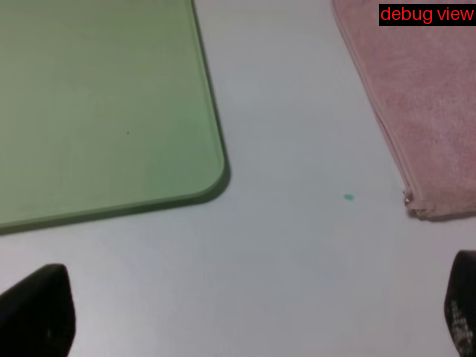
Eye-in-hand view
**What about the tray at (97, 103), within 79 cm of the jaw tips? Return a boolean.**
true

